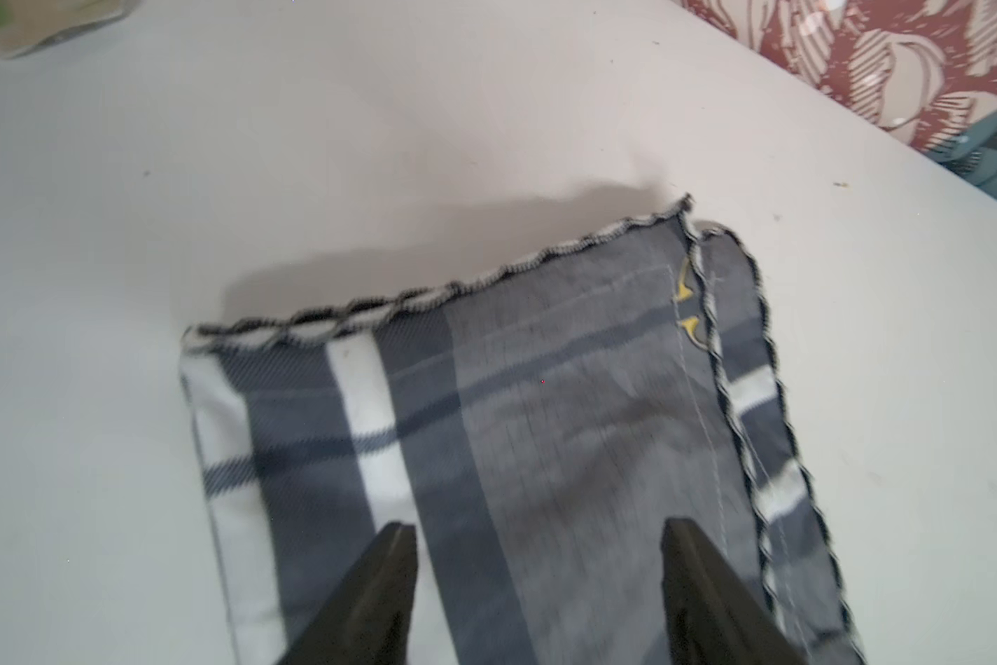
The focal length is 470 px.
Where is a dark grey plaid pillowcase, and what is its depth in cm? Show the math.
Location: (515, 413)
Endpoints: (225, 592), (792, 444)
Size in pixels = sqrt((792 - 225)**2 + (592 - 444)**2) = 586 px
True size ~ 22.2 cm
Depth = focal length * true size / size in pixels = 470 * 22.2 / 586 = 17.8 cm
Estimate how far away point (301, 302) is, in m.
0.162
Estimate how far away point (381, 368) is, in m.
0.147
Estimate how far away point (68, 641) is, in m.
0.127
